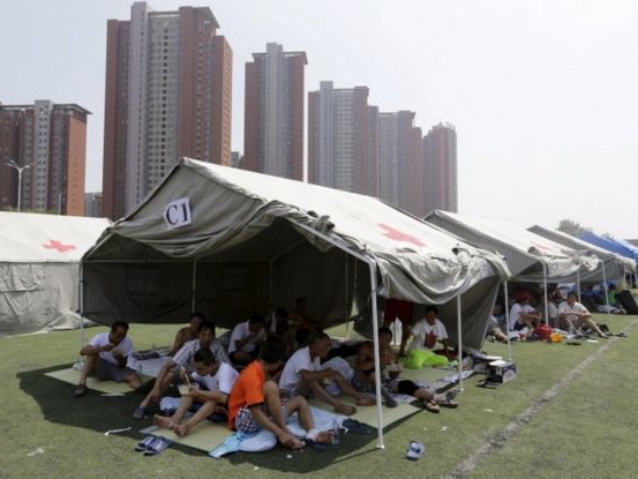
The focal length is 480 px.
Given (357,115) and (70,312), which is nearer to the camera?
(70,312)

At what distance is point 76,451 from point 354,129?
143ft

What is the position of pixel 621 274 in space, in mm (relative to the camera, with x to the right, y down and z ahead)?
(10964, 1255, 17383)

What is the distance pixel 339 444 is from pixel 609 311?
13789mm

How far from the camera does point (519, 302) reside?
38.4 ft

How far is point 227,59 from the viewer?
124ft

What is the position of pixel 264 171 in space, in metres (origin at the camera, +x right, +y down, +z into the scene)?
(-4.52, -5.67, 39.83)

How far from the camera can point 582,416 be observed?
18.2ft

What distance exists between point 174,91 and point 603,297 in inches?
1258

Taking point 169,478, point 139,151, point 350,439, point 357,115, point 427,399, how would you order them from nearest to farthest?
point 169,478 → point 350,439 → point 427,399 → point 139,151 → point 357,115

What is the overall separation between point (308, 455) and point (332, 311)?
6.09 meters

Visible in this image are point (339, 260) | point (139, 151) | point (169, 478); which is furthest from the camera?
point (139, 151)

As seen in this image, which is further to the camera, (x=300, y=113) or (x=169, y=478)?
(x=300, y=113)

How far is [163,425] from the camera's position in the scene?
189 inches

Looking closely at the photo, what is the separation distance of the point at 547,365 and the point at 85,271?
8.02 meters

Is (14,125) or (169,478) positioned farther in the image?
(14,125)

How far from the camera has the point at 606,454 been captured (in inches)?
175

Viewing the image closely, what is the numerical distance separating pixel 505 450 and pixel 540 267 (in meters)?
7.60

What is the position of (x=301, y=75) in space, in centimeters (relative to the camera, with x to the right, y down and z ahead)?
(-146, -1386, 4043)

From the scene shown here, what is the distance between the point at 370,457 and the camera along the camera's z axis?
4.29m

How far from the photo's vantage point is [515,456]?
14.3 ft

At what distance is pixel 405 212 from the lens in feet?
29.9

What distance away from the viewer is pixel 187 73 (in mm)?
36308
